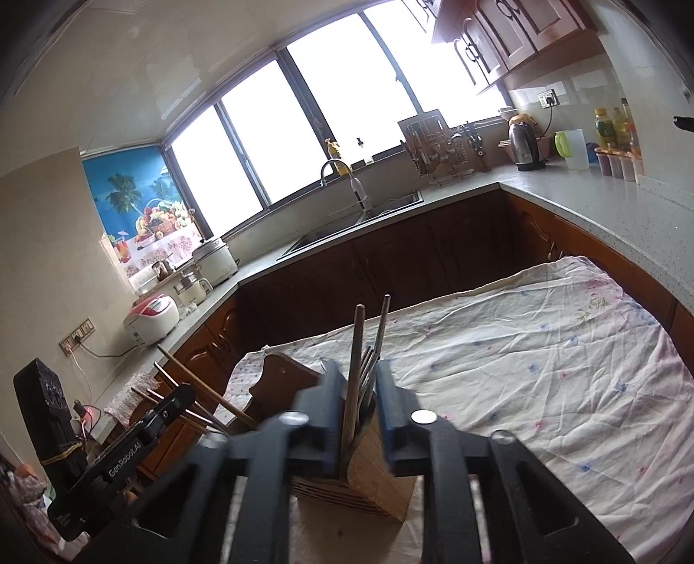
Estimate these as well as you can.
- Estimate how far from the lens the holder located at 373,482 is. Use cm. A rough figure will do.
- 15 cm or so.
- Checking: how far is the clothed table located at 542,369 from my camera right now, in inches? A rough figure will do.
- Depth: 10 in.
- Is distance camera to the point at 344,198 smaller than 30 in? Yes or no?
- No
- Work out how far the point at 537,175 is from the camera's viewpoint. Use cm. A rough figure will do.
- Around 75 cm.
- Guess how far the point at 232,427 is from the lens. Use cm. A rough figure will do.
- Its depth is about 21 cm.
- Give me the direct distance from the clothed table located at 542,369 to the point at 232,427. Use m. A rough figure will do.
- Looks like 0.34 m.
